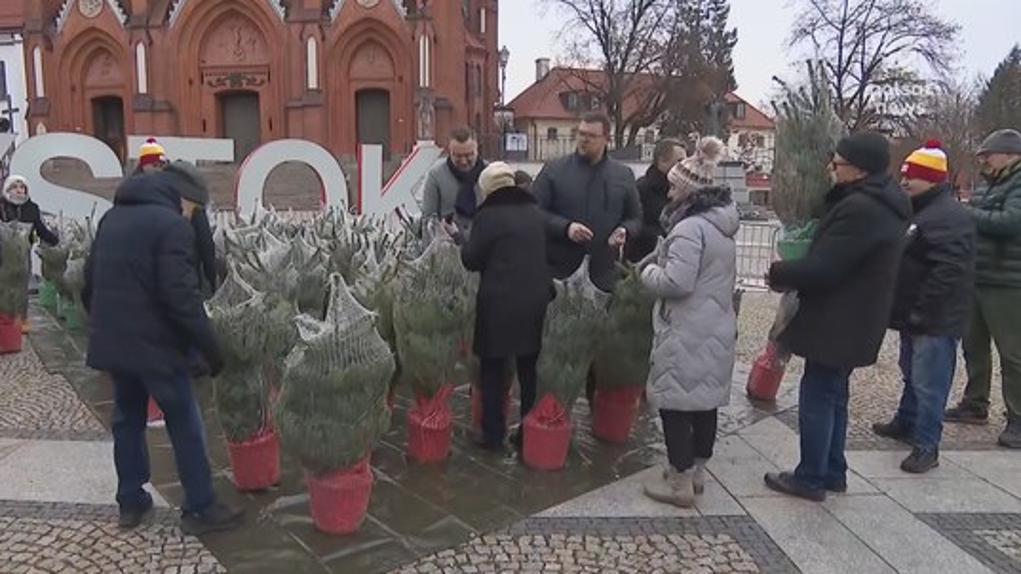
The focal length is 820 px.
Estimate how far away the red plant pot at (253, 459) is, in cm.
461.3
